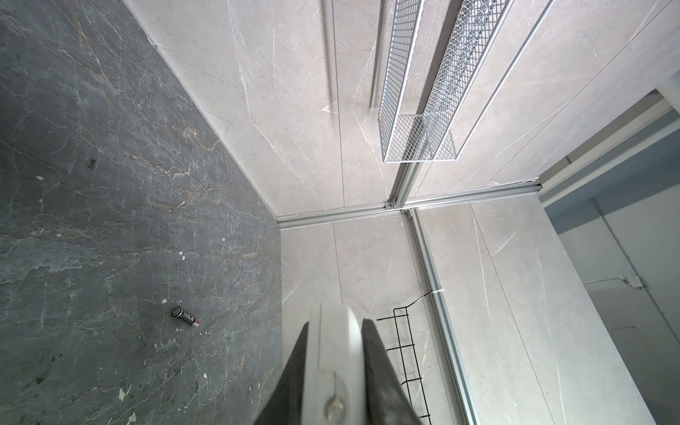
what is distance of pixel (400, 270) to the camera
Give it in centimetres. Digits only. 78.8
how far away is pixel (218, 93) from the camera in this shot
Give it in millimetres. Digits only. 387
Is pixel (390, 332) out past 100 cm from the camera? No
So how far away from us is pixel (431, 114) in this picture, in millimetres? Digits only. 428
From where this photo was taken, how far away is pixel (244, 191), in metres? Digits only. 0.515
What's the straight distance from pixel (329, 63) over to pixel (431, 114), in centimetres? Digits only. 19.6
